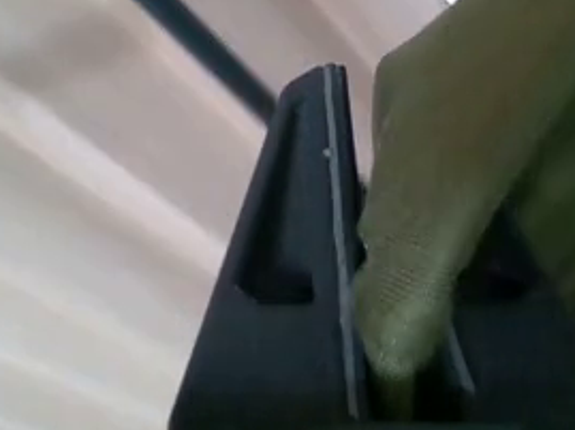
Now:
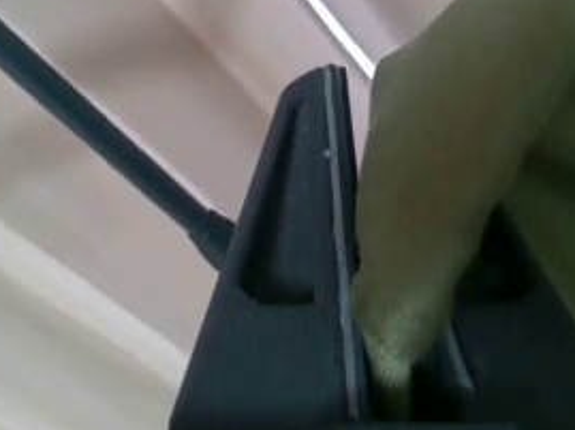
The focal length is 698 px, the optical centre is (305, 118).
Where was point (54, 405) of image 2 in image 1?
[103, 294]
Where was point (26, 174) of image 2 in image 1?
[83, 72]
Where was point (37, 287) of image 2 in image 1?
[90, 183]
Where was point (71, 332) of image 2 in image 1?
[122, 227]
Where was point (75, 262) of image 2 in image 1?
[128, 159]
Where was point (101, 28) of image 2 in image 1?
out of view
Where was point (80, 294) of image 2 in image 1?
[131, 190]
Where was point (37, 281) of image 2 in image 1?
[90, 177]
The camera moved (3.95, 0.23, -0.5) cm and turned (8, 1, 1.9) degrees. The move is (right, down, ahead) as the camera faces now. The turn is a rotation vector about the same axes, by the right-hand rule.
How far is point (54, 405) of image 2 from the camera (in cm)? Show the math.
Same point in image 1: (103, 294)
Lens distortion: small
Corrected for the turn = (103, 294) rotated by (-8, -1, -1.9) degrees = (88, 411)
Shift in x = 88 - 54 = 34 px
Pixels from centre = 88 - 305 = -217 px
Depth = (focal length * move right - pixels from centre * move ahead) / shift = (698 * 3.95 - (-217) * (-0.5)) / 34 = (2757.1 - 108.5) / 34 = 2648.6 / 34 = 77.9 cm
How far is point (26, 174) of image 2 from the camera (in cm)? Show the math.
Same point in image 1: (83, 72)
Lens distortion: small
Corrected for the turn = (83, 72) rotated by (-8, -1, -1.9) degrees = (69, 177)
Shift in x = 69 - 26 = 43 px
Pixels from centre = 69 - 305 = -236 px
Depth = (focal length * move right - pixels from centre * move ahead) / shift = (698 * 3.95 - (-236) * (-0.5)) / 43 = (2757.1 - 118) / 43 = 2639.1 / 43 = 61.4 cm
